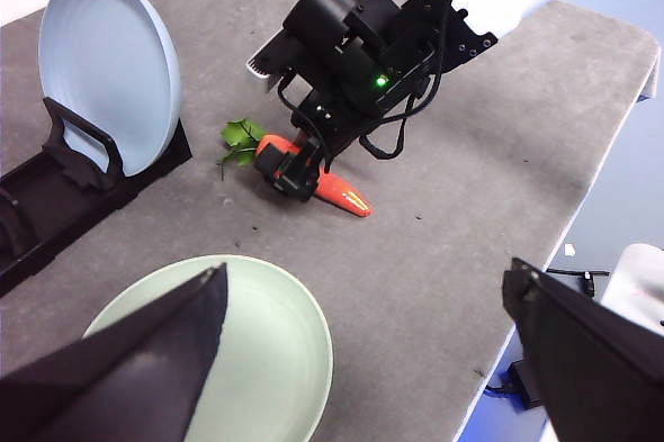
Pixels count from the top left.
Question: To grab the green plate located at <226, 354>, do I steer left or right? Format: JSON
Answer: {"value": "left"}

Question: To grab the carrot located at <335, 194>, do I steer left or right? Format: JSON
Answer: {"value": "left"}

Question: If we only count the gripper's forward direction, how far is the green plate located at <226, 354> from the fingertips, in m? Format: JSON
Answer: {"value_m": 0.225}

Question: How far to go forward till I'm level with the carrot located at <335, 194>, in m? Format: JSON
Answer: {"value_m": 0.362}

